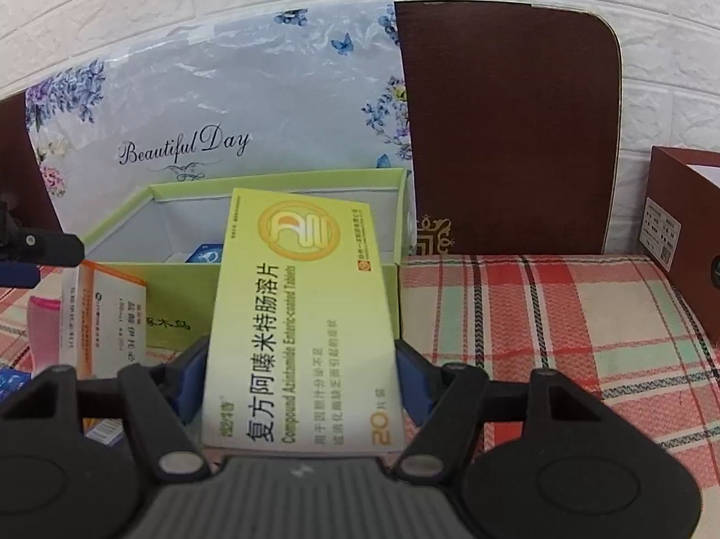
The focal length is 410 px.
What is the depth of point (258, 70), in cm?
36.5
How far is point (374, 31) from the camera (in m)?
0.321
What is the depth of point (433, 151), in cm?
35.9
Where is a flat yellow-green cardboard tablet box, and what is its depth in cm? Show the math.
Location: (299, 318)
Opposite edges: (212, 318), (393, 330)
Size in pixels = √((393 − 212)² + (330 − 318)²) = 181 px
True size ≈ 5.9 cm
Depth = focal length × true size ÷ size in pixels = 410 × 5.9 ÷ 181 = 13.4 cm
